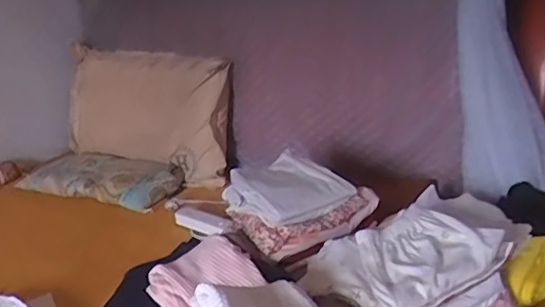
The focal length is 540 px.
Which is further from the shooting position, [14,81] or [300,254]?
[14,81]

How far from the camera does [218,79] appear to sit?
1.51m

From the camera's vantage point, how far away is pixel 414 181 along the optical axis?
4.489 feet

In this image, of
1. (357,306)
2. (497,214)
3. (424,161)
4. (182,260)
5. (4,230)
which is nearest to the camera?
(357,306)

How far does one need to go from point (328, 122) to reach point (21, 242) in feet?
2.83

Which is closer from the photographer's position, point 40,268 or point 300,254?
point 300,254

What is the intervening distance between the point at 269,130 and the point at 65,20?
2.844 feet

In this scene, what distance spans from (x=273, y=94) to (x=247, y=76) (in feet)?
0.38

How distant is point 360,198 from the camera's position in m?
0.98

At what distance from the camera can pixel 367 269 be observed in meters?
0.80

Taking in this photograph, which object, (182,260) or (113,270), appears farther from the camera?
(113,270)

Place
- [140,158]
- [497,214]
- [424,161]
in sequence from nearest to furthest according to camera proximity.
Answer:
[497,214] < [424,161] < [140,158]

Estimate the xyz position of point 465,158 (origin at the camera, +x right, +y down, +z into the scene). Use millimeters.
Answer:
(427, 10, 1194)

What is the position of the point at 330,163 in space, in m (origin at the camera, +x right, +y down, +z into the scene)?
(0.157, 0.026, 1.455)

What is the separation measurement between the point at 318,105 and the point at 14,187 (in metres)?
0.99

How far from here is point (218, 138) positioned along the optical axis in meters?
1.54

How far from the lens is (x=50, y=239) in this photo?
4.667 ft

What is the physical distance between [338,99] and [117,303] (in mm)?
679

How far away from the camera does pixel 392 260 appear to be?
2.648 feet

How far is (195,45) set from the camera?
168.6 cm

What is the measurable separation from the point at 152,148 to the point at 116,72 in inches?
10.54

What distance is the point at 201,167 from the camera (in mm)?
1565

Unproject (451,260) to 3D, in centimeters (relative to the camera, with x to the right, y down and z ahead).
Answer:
(27.0, 16.1, 81.1)
